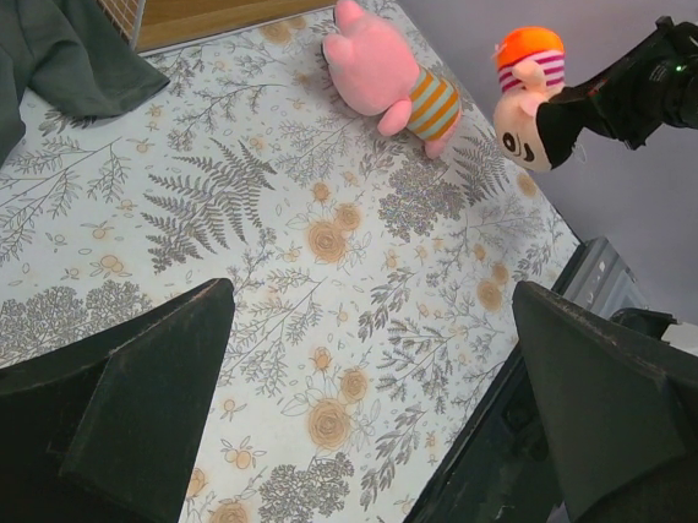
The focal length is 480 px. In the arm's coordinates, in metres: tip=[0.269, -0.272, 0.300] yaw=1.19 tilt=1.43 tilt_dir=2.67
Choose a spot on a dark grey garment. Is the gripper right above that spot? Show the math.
Dark grey garment: pixel (59, 48)
Spot straight below the gripper: (172, 416)
Offset right in the image ≈ -0.153 m
Offset up in the image ≈ 0.258 m
Image right, in the arm's axes = (cos(yaw), sin(yaw)) = (cos(1.19), sin(1.19)) = (0.372, 0.928)
Image up, in the arm's axes = (-sin(yaw), cos(yaw)) = (-0.928, 0.372)
Move = offset right · image right + offset up · image up = -0.153 · (0.372, 0.928) + 0.258 · (-0.928, 0.372) = (-0.296, -0.046) m
Goal = tip + move = (0.269, -0.272) + (-0.296, -0.046) = (-0.027, -0.318) m
Distance to move = √((-0.296)² + (-0.046)²) = 0.300 m
Lined up (within 0.02 m)? 0.300 ≥ 0.02, so no
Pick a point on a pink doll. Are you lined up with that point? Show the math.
Pink doll: pixel (377, 75)
Spot straight below the gripper: (172, 416)
Offset right in the image ≈ 0.122 m
Offset up in the image ≈ 0.352 m
Image right, in the arm's axes = (cos(yaw), sin(yaw)) = (cos(1.19), sin(1.19)) = (0.372, 0.928)
Image up, in the arm's axes = (-sin(yaw), cos(yaw)) = (-0.928, 0.372)
Move = offset right · image right + offset up · image up = 0.122 · (0.372, 0.928) + 0.352 · (-0.928, 0.372) = (-0.281, 0.244) m
Goal = tip + move = (0.269, -0.272) + (-0.281, 0.244) = (-0.012, -0.028) m
Distance to move = √((-0.281)² + 0.244²) = 0.372 m
Lined up (within 0.02 m)? 0.372 ≥ 0.02, so no
